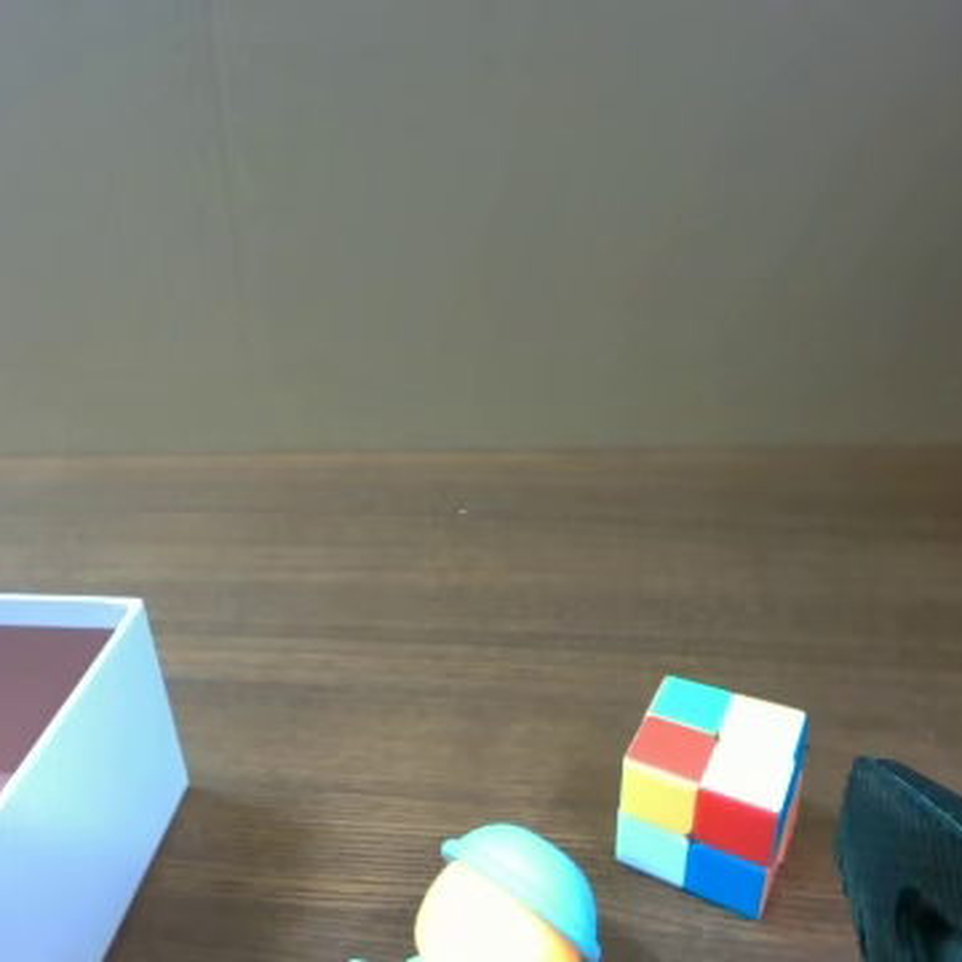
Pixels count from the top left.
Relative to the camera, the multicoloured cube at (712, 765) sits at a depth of 28 centimeters.
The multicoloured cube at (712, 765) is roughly 5 centimeters across.
